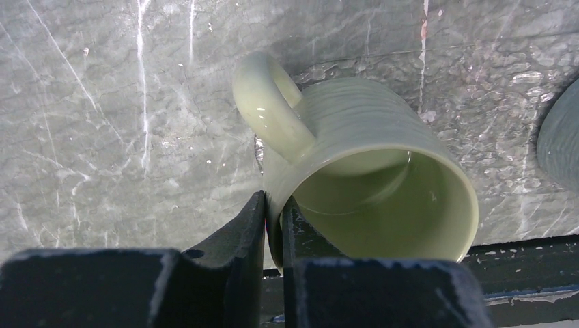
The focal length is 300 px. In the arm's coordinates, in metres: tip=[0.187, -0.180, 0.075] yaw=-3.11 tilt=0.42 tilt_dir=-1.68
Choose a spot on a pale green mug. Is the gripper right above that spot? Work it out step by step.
Pale green mug: pixel (373, 137)
Spot straight below the gripper: (274, 147)
Error right in the picture ≈ 0.036 m
Error up in the picture ≈ 0.043 m
Picture right, in the arm's axes = (cos(yaw), sin(yaw)) = (cos(-3.11), sin(-3.11)) = (-1.000, -0.032)
Picture up, in the arm's axes = (-sin(yaw), cos(yaw)) = (0.032, -1.000)
Move = error right × picture right + error up × picture up = 0.036 × (-1.000, -0.032) + 0.043 × (0.032, -1.000) = (-0.035, -0.044) m
Goal = tip + move = (0.187, -0.180) + (-0.035, -0.044) = (0.152, -0.224) m
Length of the move = √((-0.035)² + (-0.044)²) = 0.056 m
Lined up (within 0.02 m)? 0.056 ≥ 0.02, so no
